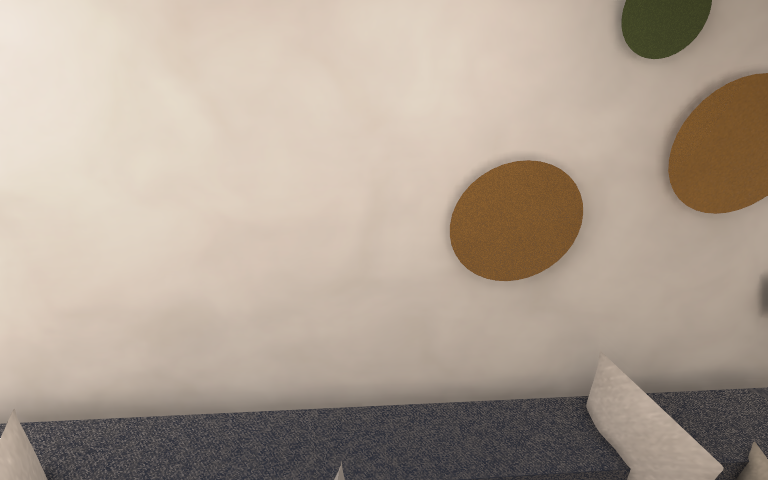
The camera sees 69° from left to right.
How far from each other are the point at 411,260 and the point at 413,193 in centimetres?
23.6

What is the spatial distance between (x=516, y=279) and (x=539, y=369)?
46.9cm

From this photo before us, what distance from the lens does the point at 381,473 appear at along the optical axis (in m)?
1.670

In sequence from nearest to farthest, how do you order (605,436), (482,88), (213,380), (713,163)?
(482,88) < (713,163) < (605,436) < (213,380)

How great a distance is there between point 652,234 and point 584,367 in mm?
582

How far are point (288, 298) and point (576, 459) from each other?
3.426 ft

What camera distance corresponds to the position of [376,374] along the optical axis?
79.12 inches

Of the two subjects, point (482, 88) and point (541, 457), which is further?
point (541, 457)

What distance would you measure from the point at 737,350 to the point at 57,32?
247.7 cm

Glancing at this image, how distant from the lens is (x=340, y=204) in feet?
5.447

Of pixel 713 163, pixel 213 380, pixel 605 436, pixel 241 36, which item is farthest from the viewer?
pixel 213 380

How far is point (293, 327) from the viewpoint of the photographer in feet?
6.127

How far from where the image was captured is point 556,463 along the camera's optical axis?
1728 mm

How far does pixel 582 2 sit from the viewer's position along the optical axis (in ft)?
4.742

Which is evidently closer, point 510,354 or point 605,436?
point 605,436

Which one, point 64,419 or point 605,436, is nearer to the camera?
point 605,436

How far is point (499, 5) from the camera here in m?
1.428

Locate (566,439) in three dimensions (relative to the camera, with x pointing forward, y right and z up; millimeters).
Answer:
(1812, 595, -651)

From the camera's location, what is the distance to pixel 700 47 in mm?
1536

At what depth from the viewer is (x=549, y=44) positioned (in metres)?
1.490

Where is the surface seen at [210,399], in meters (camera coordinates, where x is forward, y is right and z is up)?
(1.987, -0.621, -0.571)

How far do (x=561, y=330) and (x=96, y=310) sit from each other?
156.8 cm

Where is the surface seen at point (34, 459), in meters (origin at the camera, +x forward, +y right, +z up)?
(1.514, -0.953, -0.598)
